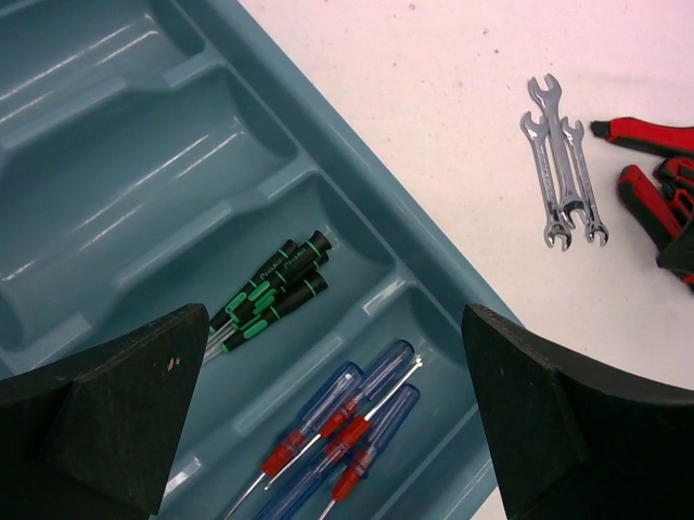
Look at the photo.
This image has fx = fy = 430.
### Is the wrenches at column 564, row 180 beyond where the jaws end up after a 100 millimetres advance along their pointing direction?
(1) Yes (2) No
1

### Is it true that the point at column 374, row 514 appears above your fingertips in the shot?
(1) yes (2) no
2

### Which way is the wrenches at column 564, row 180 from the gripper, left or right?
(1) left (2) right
2

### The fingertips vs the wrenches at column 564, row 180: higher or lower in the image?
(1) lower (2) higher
1

